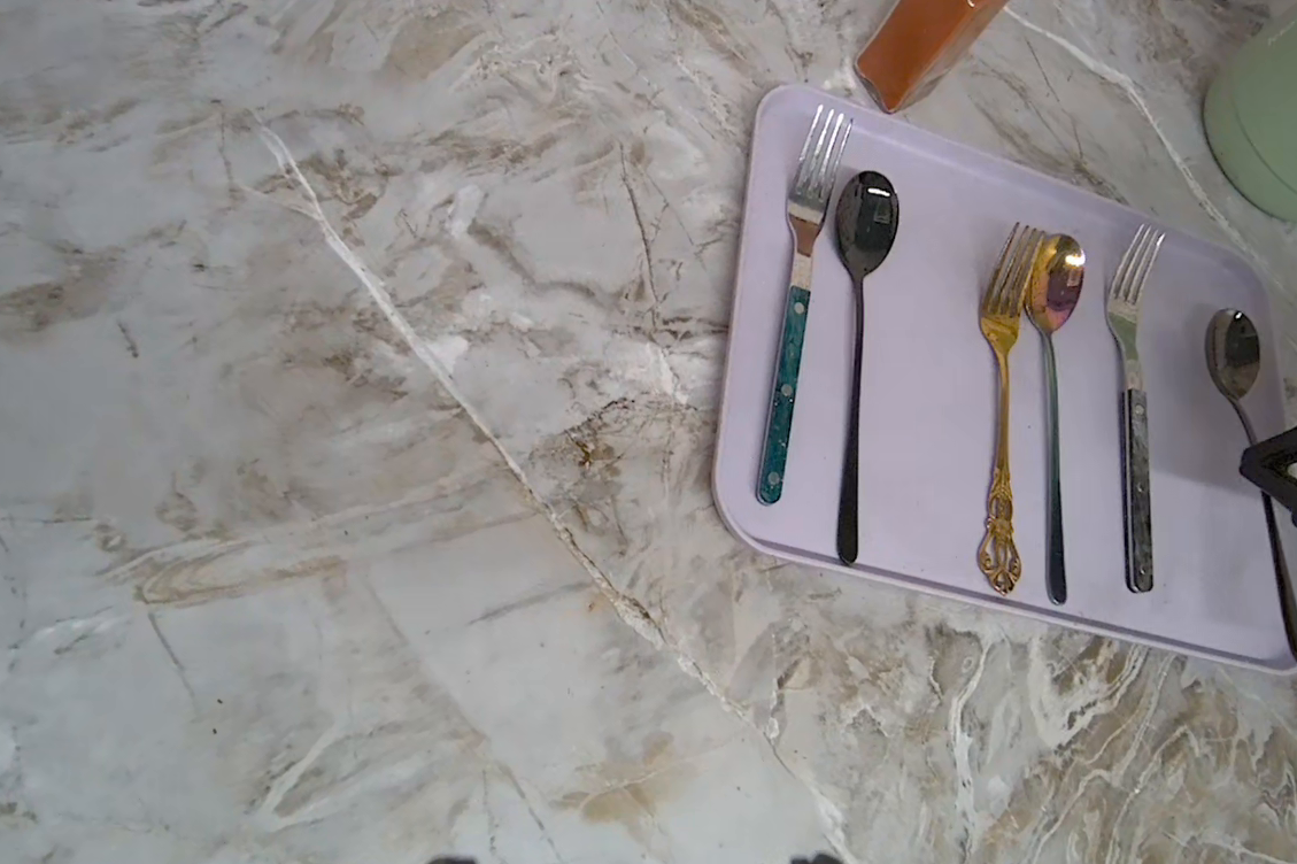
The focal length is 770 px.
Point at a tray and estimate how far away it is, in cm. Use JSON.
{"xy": [1205, 611], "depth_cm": 44.7}
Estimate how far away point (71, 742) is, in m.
0.285
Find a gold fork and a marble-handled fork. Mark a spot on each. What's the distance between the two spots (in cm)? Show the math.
Gold fork: at (1006, 285), depth ≈ 45.7 cm
Marble-handled fork: at (815, 180), depth ≈ 44.3 cm
Offset across the image ≈ 12.8 cm
Depth offset = 45.7 - 44.3 = 1.4 cm
Total distance = √(offset across the image² + depth offset²) = √(12.8² + 1.4²) = 12.9 cm
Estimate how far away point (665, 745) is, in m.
0.344
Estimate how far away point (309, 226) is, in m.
0.361
